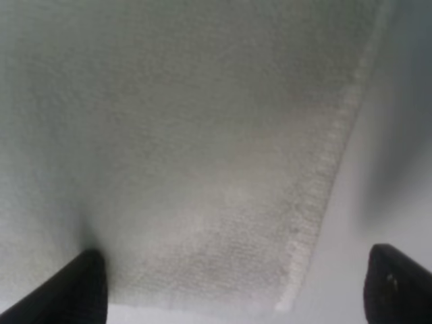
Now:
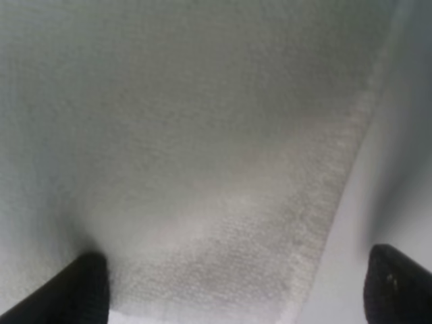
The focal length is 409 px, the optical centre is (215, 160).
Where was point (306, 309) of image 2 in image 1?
[305, 294]
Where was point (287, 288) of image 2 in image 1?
[286, 273]
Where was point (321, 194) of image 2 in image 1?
[315, 183]
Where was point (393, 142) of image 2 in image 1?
[381, 132]
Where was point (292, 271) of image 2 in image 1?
[290, 258]
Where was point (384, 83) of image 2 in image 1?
[370, 76]
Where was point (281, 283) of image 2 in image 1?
[280, 270]
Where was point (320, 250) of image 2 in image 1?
[316, 237]
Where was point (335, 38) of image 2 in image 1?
[322, 34]
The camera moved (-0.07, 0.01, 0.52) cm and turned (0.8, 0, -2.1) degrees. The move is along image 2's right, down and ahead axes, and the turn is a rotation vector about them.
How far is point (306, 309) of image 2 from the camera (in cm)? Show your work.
In image 1: (305, 294)
Lens distortion: small
Corrected for the turn = (305, 294) rotated by (-0.8, 0, 2.1) degrees = (300, 304)
Shift in x = 300 − 306 = -6 px, too small to triangulate
Depth ≈ 13.0 cm
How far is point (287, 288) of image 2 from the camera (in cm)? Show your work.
In image 1: (286, 273)
Lens distortion: small
Corrected for the turn = (286, 273) rotated by (-0.8, 0, 2.1) degrees = (282, 282)
Shift in y = 282 − 288 = -6 px, too small to triangulate
Depth ≈ 12.7 cm
